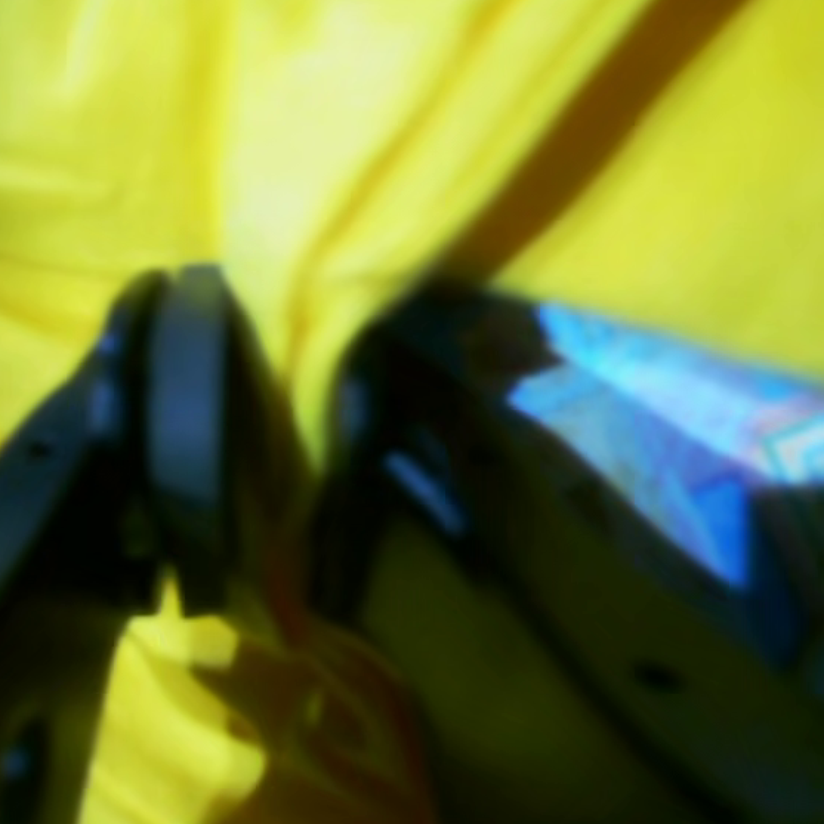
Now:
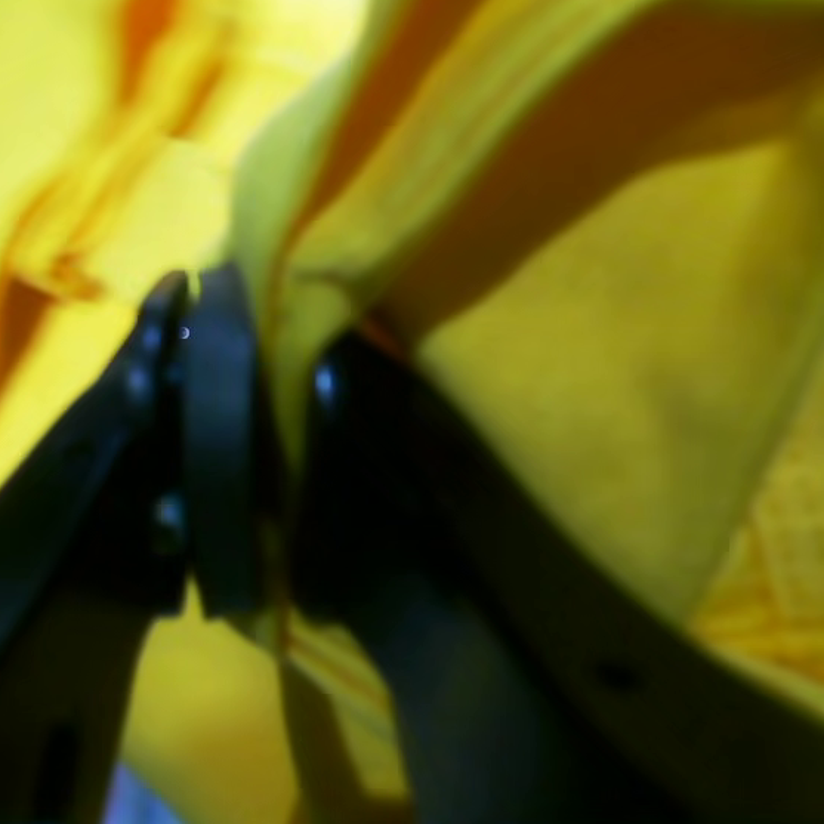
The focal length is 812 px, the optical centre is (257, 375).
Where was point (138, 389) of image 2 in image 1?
on the gripper
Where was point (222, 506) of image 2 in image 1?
on the gripper
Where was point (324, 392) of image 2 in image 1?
on the gripper
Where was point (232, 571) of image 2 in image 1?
on the gripper
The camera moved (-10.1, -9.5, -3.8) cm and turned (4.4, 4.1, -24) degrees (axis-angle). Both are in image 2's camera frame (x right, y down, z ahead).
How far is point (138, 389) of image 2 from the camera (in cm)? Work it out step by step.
Same point in image 1: it moves with the camera, so can't triangulate
Estimated depth ≈ 9.1 cm
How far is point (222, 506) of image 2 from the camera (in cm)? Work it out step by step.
Same point in image 1: it moves with the camera, so can't triangulate
Estimated depth ≈ 9.1 cm
